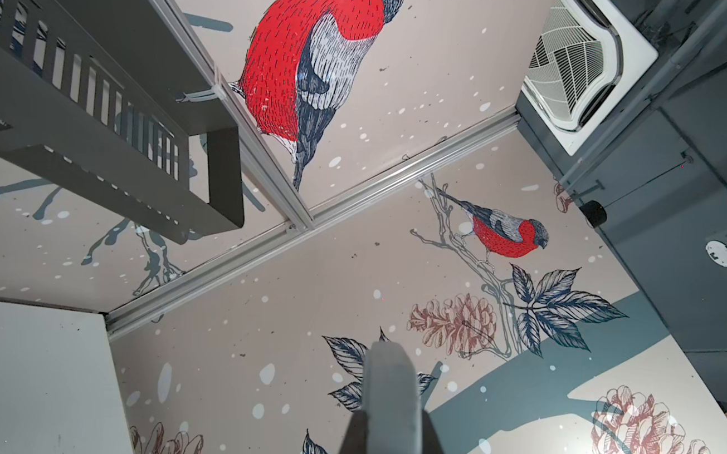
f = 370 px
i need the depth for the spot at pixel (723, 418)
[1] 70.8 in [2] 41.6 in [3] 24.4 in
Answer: [3] 24.4 in
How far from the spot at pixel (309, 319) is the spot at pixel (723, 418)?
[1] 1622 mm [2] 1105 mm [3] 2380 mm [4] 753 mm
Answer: [4] 753 mm
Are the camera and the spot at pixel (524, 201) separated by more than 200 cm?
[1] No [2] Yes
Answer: [1] No
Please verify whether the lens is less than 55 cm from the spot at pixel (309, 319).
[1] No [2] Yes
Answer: [1] No
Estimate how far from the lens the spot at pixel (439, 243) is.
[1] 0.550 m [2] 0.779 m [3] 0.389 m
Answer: [2] 0.779 m
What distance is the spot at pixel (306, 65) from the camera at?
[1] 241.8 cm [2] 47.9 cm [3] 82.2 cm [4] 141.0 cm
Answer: [2] 47.9 cm
